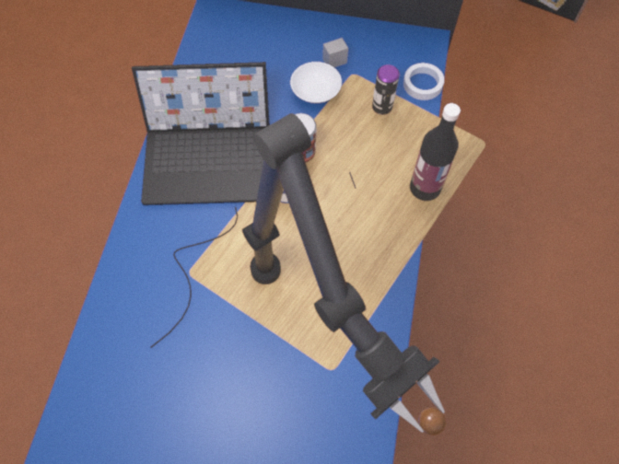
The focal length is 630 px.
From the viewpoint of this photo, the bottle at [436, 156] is 1.3 metres away.
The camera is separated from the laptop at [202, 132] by 1.6 metres.
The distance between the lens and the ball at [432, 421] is 0.9 metres.
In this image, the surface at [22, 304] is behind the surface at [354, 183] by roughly 0.7 metres.
